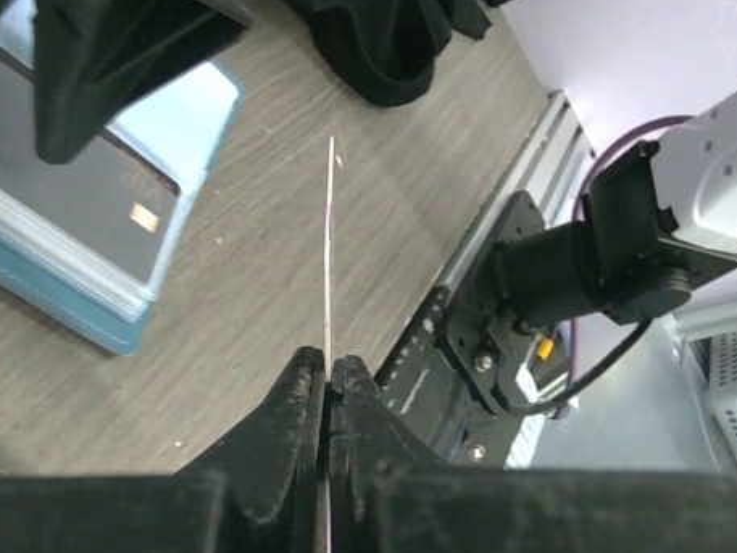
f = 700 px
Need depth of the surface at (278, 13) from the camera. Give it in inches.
I'd say 15.4 inches.
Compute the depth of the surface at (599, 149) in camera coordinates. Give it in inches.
29.3 inches.
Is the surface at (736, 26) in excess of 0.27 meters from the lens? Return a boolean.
True
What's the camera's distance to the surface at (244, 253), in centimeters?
The camera is 32.0 centimeters from the surface at (244, 253).
